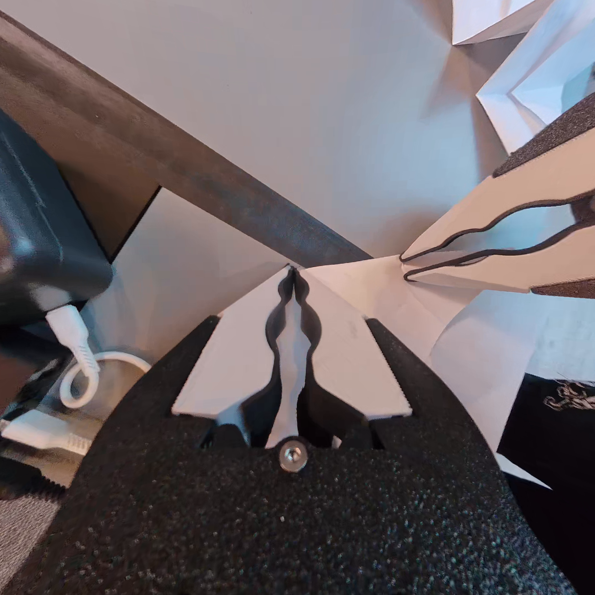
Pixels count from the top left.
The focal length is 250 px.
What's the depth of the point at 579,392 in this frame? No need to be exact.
0.37 metres
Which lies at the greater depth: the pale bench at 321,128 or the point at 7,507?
the point at 7,507
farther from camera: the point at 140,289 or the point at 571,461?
the point at 571,461
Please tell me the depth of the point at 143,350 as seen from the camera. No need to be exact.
0.13 metres
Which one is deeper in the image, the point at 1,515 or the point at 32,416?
the point at 1,515
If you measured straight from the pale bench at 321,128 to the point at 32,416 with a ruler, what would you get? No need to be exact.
0.21 metres
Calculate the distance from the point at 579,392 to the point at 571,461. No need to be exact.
0.10 metres
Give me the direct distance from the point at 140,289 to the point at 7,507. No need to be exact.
0.95 metres
